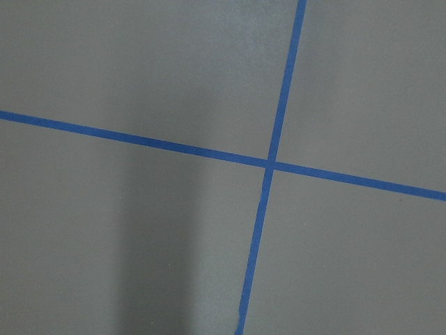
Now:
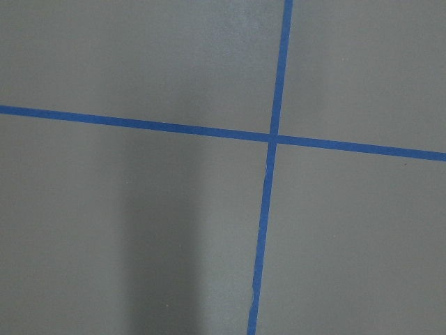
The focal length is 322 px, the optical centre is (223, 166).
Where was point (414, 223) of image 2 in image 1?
[404, 259]
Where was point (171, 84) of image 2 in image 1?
[172, 103]
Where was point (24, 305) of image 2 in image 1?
[10, 311]
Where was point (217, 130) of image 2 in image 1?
[215, 152]
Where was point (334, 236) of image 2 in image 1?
[323, 266]
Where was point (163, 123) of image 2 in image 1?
[162, 141]
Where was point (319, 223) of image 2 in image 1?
[310, 252]
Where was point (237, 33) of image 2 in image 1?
[242, 57]
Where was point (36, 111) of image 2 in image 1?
[36, 119]
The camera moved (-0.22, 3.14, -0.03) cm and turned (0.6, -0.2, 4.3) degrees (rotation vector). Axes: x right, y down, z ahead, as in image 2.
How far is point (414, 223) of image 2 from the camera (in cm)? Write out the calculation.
Match in image 1: (404, 259)
Lens distortion: small
With the camera's turn undone = (404, 259) rotated by (-0.6, 0.2, -4.3) degrees = (413, 249)
Parallax in y = 249 - 223 = 26 px
Pixels from centre = 249 - 166 = 83 px
Depth = (focal length * move down - pixels from centre * move ahead) / parallax = (322 * 3.14 - 83 * (-0.03)) / 26 = (1011.08 - (-2.49)) / 26 = 1013.57 / 26 = 39.0 cm
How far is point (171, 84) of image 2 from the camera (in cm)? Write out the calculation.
Match in image 1: (172, 103)
Lens distortion: small
With the camera's turn undone = (172, 103) rotated by (-0.6, 0.2, -4.3) degrees = (169, 110)
Parallax in y = 110 - 84 = 26 px
Pixels from centre = 110 - 166 = -56 px
Depth = (focal length * move down - pixels from centre * move ahead) / parallax = (322 * 3.14 - (-56) * (-0.03)) / 26 = (1011.08 - 1.68) / 26 = 1009.4 / 26 = 38.8 cm
